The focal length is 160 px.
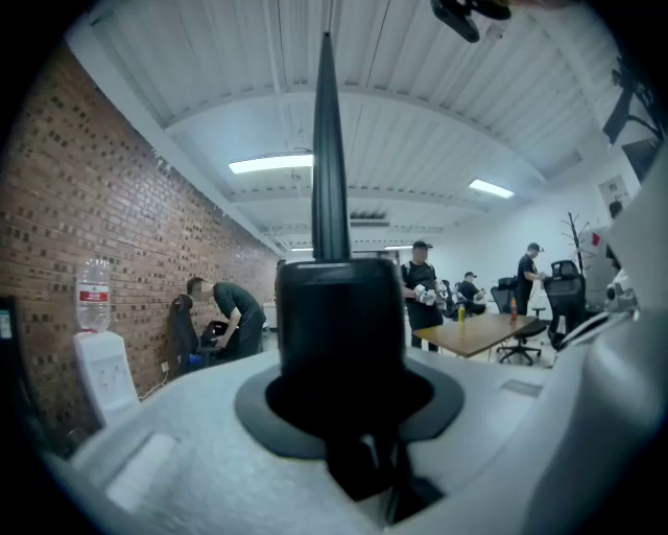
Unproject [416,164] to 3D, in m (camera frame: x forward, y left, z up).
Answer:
(1.867, -1.119, 1.422)

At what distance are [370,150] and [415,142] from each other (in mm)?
577

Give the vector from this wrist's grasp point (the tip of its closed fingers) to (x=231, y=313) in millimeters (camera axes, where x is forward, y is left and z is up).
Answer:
(964, 851, -335)

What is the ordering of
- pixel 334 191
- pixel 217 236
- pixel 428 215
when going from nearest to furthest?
pixel 334 191, pixel 217 236, pixel 428 215

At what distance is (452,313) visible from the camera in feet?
8.206

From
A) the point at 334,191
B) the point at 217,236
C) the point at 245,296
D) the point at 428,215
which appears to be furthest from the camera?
the point at 428,215

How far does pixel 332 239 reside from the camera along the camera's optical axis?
72 mm

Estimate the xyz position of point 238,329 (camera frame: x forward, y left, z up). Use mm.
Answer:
(1075, 789, -515)

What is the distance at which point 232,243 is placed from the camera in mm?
2243

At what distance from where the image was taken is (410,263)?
158.1 centimetres

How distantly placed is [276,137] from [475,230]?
4434 mm

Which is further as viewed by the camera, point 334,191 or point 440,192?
point 440,192

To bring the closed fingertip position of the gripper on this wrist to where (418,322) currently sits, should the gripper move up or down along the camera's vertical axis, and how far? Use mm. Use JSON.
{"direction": "down", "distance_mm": 509}

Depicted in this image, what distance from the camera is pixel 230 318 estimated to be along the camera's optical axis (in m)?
1.067

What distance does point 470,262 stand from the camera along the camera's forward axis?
3199 millimetres

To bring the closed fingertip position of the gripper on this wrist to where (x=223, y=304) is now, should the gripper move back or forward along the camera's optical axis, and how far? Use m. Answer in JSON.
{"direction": "forward", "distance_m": 0.962}

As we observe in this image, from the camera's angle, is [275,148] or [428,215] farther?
[428,215]

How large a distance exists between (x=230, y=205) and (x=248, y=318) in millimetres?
1991

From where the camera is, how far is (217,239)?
6.142ft

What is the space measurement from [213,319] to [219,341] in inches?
35.59

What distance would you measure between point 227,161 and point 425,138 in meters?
2.416

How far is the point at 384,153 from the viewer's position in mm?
1703

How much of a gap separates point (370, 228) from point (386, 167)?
1.466m

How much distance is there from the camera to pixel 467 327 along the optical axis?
37.91 inches

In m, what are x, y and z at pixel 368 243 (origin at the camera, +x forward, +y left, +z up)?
(4.016, -0.809, 0.545)

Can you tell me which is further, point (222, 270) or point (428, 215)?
point (428, 215)

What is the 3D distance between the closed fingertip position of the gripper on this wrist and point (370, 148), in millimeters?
2159
